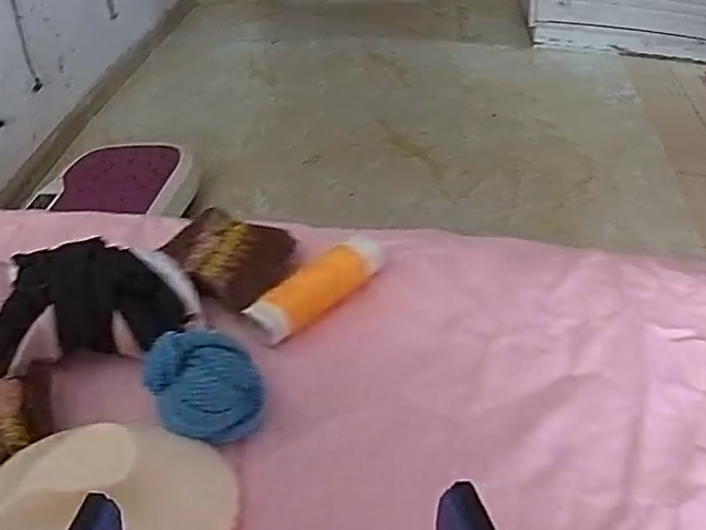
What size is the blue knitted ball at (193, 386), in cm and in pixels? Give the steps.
Physical size ≈ 3.6 cm
Endpoints: (147, 386), (264, 386)
Size in pixels = 264 − 147 = 117 px
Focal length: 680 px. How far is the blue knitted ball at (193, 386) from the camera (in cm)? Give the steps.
Depth = focal length × physical size / size in pixels = 680 × 3.6 / 117 = 20.9 cm
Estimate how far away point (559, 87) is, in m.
1.88
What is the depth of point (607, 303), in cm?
21.9
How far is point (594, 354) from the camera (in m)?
0.20
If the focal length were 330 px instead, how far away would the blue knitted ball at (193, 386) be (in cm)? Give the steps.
Depth = focal length × physical size / size in pixels = 330 × 3.6 / 117 = 10.2 cm
